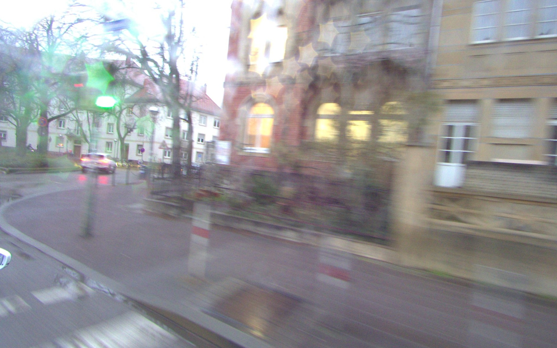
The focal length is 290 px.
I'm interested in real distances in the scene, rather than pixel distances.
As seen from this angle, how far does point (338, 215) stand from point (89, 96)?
18.6 feet

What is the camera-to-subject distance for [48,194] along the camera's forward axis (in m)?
9.59

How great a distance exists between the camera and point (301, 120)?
1220 centimetres

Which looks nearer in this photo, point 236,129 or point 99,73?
point 99,73

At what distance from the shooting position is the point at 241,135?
13539 millimetres

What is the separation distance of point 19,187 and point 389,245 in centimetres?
1291

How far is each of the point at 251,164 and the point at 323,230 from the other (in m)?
5.90

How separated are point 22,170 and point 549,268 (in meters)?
22.9

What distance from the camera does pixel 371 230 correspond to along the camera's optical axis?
5473 millimetres

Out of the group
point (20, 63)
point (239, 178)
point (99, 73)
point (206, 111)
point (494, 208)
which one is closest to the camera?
point (494, 208)

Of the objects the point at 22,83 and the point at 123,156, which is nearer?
the point at 22,83

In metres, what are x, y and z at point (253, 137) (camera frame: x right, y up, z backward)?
(-1.23, 2.03, -13.63)

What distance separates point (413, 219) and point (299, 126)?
26.3 feet

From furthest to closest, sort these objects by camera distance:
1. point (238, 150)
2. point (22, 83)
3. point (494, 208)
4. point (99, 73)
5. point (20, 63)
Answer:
1. point (20, 63)
2. point (22, 83)
3. point (238, 150)
4. point (99, 73)
5. point (494, 208)

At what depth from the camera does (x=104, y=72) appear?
5.01m

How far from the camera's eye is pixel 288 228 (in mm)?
5879

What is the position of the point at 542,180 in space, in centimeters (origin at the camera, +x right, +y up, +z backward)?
(658, 2, -717)

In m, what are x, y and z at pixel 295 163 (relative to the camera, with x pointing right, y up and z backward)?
(0.54, 0.58, -9.80)

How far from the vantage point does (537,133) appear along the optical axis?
8.77 m

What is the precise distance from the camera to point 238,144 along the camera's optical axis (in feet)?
44.5

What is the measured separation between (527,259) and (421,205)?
1.55 meters

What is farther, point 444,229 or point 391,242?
point 391,242

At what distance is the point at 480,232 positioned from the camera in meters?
4.45
